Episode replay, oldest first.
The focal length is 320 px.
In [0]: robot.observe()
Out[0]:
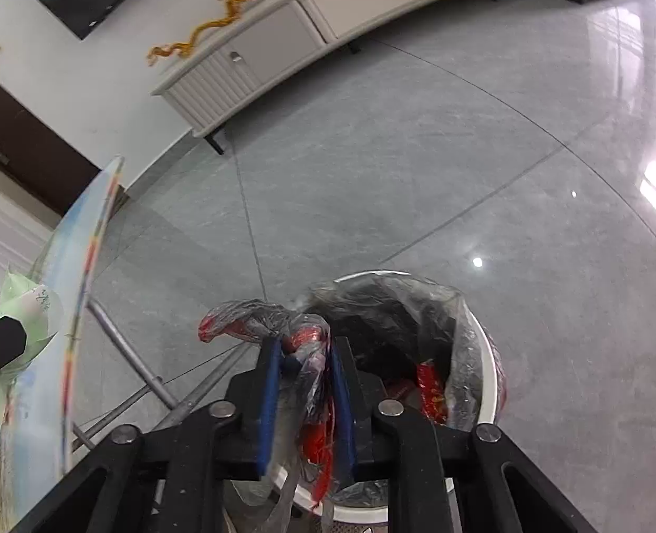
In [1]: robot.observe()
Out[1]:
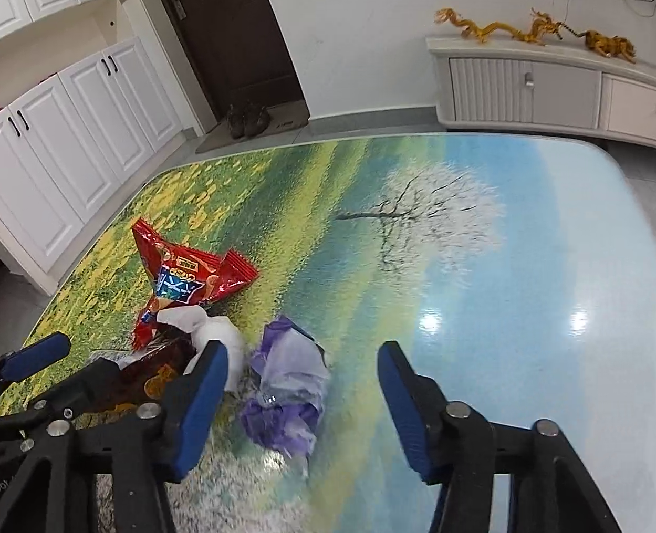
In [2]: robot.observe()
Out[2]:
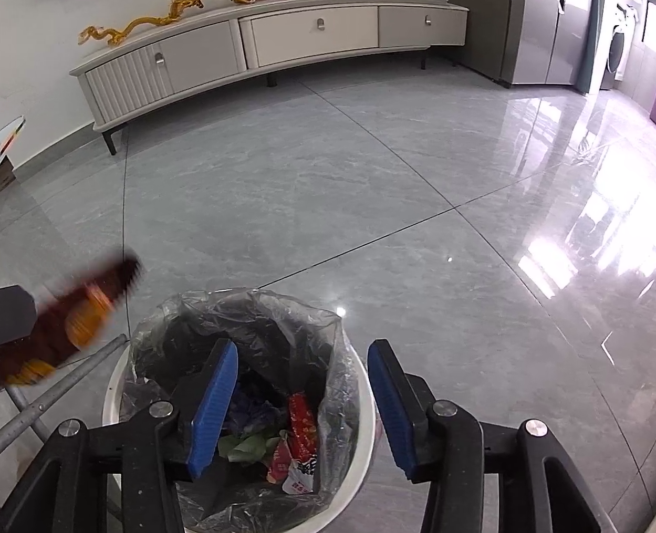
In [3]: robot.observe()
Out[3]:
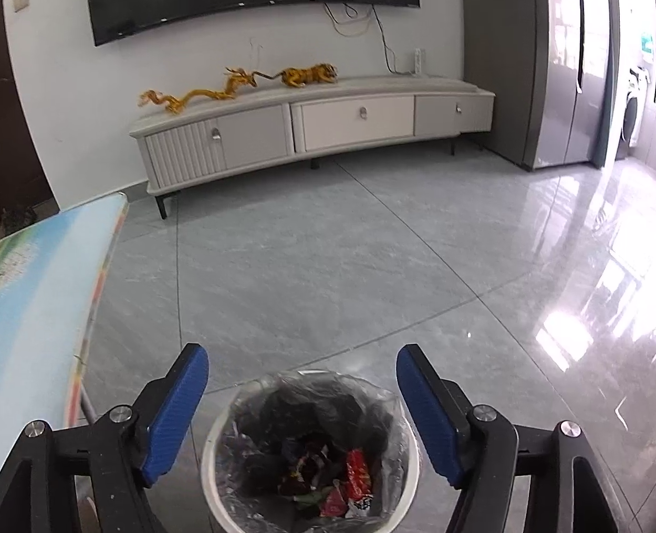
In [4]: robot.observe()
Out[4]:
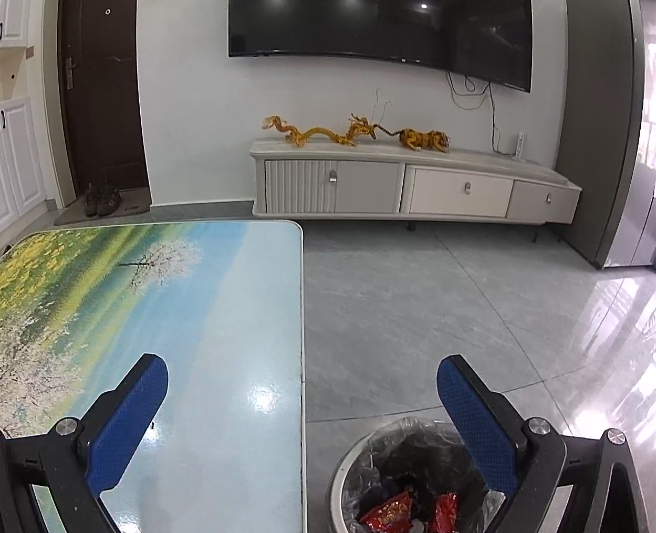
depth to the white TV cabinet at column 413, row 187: 135.8 cm
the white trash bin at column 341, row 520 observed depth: 29.7 cm
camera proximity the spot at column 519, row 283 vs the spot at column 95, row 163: The spot at column 519, row 283
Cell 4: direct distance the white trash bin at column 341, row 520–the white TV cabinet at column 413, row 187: 129.2 cm
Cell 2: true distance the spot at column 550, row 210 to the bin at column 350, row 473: 89.4 cm
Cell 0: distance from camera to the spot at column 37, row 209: 171.1 cm
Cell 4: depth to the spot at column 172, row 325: 29.4 cm
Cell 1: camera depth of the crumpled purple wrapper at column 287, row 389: 12.3 cm
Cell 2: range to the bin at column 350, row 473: 20.1 cm
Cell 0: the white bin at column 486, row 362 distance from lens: 23.9 cm
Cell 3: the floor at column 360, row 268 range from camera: 96.0 cm
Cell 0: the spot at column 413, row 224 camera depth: 66.2 cm
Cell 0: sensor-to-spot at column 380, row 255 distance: 66.3 cm
